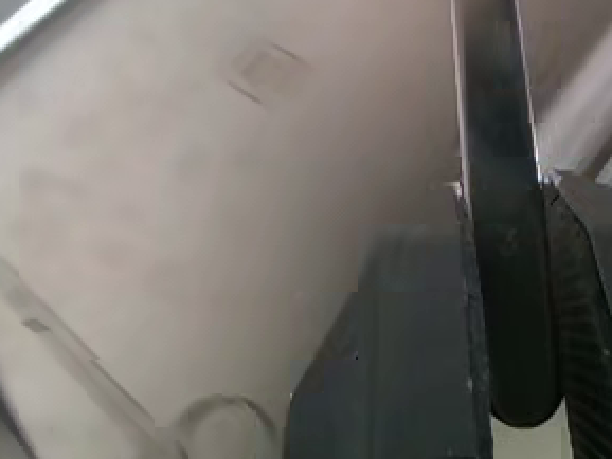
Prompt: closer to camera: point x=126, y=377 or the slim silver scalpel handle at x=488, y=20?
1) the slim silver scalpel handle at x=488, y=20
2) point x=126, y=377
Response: 1

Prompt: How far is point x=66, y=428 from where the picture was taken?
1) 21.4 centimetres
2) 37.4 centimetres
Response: 1

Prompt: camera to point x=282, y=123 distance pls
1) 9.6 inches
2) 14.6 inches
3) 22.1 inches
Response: 1

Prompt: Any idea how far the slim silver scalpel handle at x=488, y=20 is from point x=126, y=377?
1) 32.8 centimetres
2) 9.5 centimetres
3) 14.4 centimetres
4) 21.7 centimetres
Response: 3

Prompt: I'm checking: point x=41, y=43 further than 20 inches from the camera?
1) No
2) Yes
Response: 1

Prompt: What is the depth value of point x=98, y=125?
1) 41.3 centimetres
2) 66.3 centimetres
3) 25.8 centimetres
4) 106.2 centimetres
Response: 3

